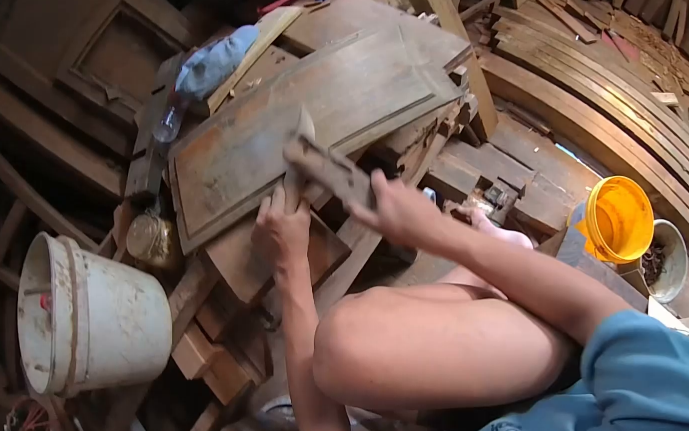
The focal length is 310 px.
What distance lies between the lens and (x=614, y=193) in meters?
0.765

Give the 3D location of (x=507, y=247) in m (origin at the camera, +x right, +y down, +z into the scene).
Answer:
(0.175, 0.033, 0.298)

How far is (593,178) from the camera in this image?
1.025 meters

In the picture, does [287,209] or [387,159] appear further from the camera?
[387,159]

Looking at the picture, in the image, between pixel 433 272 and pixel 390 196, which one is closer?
pixel 390 196

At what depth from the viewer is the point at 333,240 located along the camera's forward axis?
1.559ft

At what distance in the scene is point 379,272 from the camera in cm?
112.3

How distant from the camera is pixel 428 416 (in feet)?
1.369

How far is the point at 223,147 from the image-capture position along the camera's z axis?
55.9 centimetres

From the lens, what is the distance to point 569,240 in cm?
51.0

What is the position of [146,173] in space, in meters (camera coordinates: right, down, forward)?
(-0.442, -0.101, 0.581)

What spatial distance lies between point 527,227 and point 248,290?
3.237 ft

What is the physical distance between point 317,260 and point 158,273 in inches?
19.97

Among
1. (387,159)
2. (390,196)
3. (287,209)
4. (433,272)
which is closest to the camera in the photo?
(390,196)

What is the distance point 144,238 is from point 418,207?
1.793ft

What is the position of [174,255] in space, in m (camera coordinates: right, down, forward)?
(-0.385, 0.084, 0.614)

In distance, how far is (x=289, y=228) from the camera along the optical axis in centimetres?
43.2

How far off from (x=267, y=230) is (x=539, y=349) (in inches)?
14.68

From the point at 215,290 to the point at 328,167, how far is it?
0.401 m

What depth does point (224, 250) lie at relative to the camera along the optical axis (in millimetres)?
514

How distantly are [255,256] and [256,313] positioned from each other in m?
0.209

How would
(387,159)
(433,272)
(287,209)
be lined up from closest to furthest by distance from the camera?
(287,209) → (387,159) → (433,272)
